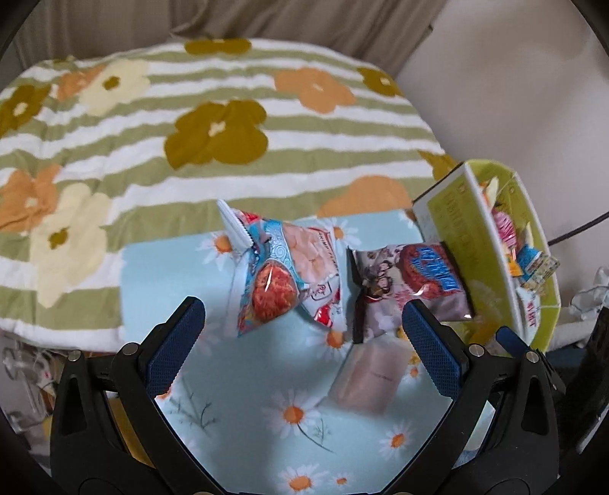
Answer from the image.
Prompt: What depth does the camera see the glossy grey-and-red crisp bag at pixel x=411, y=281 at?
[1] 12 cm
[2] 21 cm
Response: [2] 21 cm

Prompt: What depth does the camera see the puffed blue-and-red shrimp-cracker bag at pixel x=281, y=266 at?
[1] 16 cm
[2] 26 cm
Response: [1] 16 cm

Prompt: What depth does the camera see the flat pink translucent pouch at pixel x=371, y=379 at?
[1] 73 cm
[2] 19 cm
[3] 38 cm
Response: [2] 19 cm

